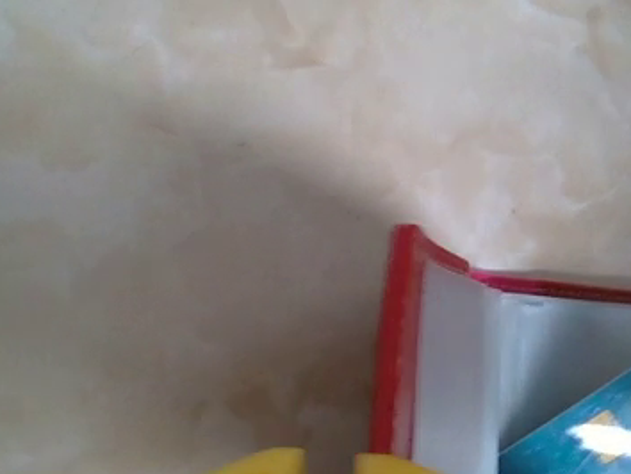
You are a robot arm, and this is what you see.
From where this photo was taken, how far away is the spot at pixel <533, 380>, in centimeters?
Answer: Roughly 17.3 cm.
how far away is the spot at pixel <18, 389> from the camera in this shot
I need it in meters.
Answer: Roughly 0.125 m.
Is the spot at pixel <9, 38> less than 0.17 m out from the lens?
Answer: Yes.
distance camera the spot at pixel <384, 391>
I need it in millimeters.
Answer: Roughly 96 mm.
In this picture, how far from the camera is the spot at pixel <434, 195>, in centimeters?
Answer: Roughly 17.2 cm.
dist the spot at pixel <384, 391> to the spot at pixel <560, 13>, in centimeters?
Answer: Roughly 14.8 cm.
